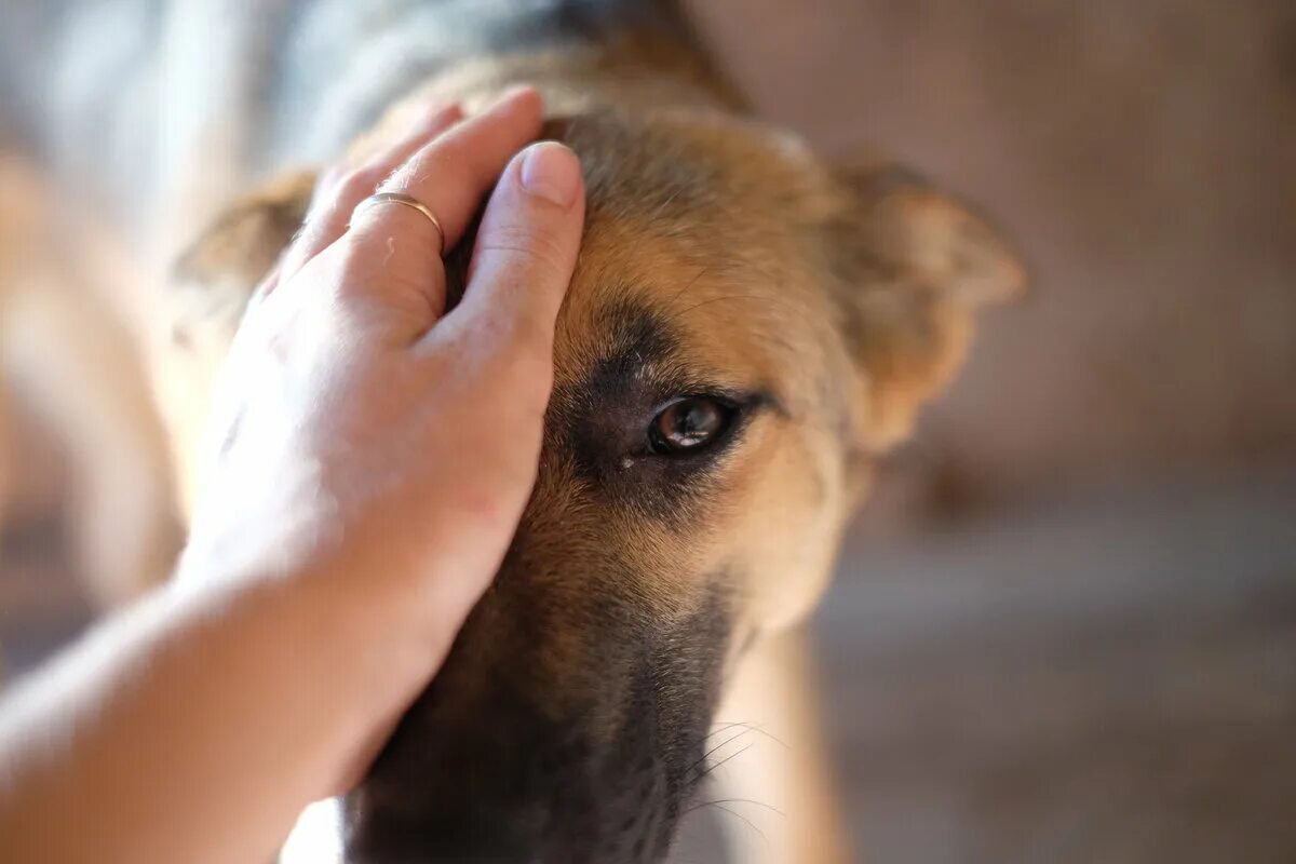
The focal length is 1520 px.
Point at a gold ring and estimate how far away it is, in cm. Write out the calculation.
Position in the image: (407, 203)
Edges: (368, 197), (445, 229)
Size in pixels = √((445 − 368)² + (229 − 197)²) = 83 px
Actual size ≈ 1.9 cm
Distance from the camera = focal length × actual size / size in pixels = 1520 × 1.9 / 83 = 34.8 cm
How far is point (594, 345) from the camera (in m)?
0.359
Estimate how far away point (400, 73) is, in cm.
48.5
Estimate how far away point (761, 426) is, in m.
0.393
